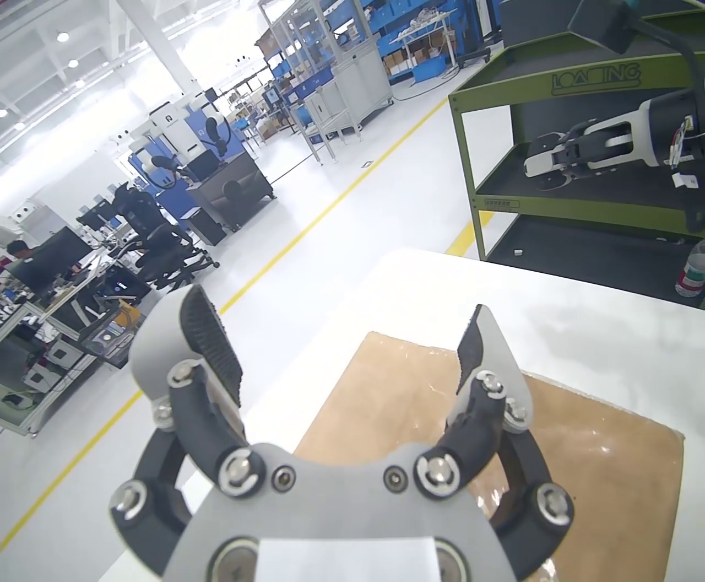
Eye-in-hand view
depth offset point <338, 262> relative to the green cart located at <518, 84> - 1.31 m
point <274, 175> z-depth - 4.42 m
range point <592, 329> to the green cart located at <518, 84> - 0.58 m
camera range gap point <170, 122> over point <64, 230> - 0.39 m
